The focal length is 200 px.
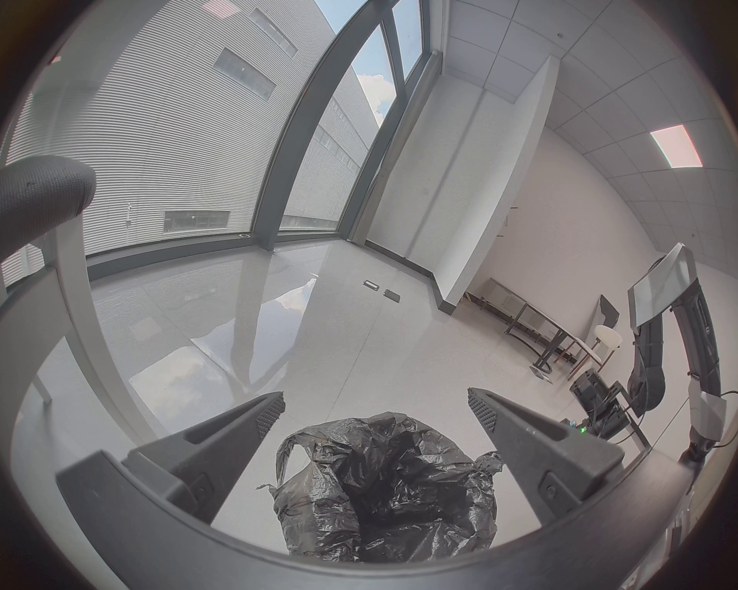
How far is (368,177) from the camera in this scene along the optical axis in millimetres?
2236

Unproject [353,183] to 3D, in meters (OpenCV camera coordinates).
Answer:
(-0.187, -1.383, 2.232)

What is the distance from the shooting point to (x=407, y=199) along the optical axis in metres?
2.511

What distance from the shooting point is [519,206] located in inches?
83.46

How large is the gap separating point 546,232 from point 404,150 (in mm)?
2269

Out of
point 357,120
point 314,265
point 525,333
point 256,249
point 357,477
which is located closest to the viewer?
point 357,477

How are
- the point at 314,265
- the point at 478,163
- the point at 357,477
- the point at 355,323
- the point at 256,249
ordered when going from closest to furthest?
1. the point at 357,477
2. the point at 355,323
3. the point at 256,249
4. the point at 314,265
5. the point at 478,163

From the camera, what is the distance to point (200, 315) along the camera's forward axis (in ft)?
1.674

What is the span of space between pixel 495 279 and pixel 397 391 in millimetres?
2552

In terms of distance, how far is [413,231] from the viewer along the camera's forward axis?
263.8 cm

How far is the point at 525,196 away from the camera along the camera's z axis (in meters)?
2.060

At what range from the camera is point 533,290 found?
2365mm

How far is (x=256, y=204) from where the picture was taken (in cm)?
106.6

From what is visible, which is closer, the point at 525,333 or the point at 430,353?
the point at 430,353

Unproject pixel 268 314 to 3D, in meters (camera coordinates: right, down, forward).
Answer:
(-0.364, 0.068, 0.679)

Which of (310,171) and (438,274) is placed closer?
(310,171)

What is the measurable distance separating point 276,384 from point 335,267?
3.482 ft

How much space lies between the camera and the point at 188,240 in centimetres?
70.5

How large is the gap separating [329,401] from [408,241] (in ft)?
8.302

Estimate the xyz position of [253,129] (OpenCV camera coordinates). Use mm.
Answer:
(-591, -853, 735)

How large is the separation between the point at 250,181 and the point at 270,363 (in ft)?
3.358

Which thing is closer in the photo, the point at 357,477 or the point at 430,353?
the point at 357,477

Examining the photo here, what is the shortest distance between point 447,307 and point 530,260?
180.3 cm
